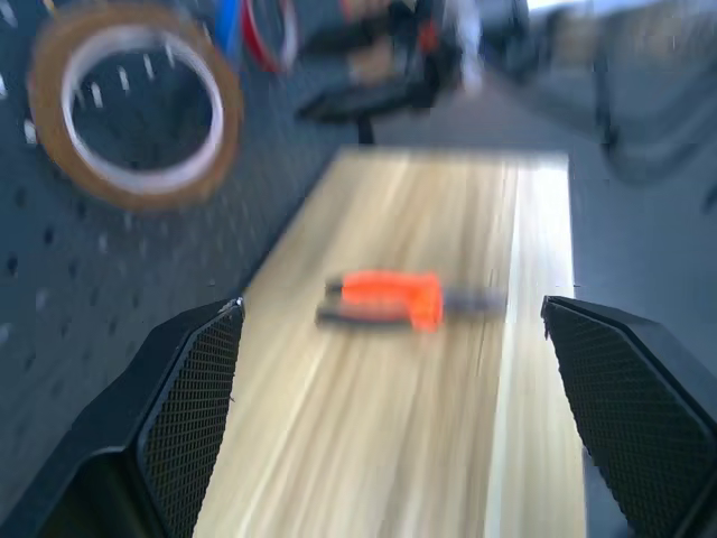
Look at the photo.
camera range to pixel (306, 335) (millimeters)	372
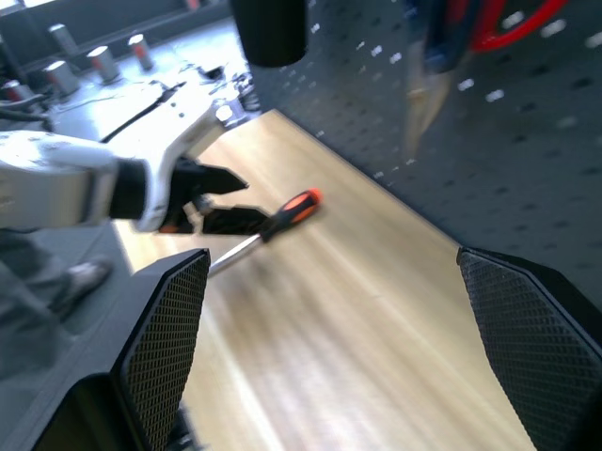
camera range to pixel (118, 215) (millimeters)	296
